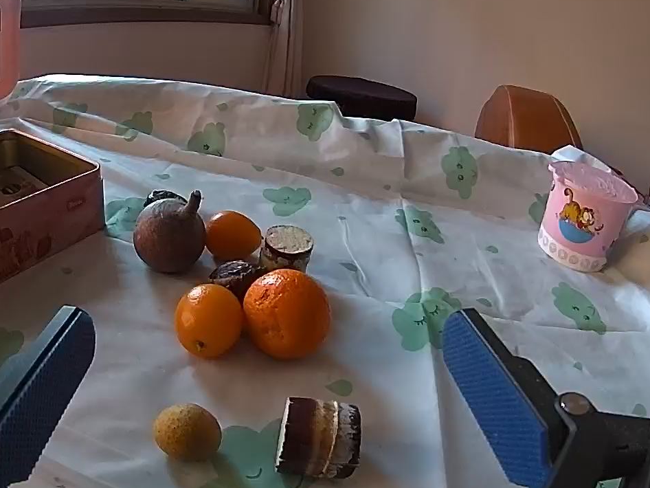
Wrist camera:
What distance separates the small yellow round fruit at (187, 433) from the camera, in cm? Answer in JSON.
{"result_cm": 14.1}
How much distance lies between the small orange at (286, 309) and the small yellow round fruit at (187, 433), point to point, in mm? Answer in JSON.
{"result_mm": 77}
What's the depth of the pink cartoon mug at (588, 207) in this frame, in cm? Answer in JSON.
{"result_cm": 30.2}
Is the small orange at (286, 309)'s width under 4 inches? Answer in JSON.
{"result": true}
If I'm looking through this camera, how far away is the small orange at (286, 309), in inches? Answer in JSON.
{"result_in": 7.7}
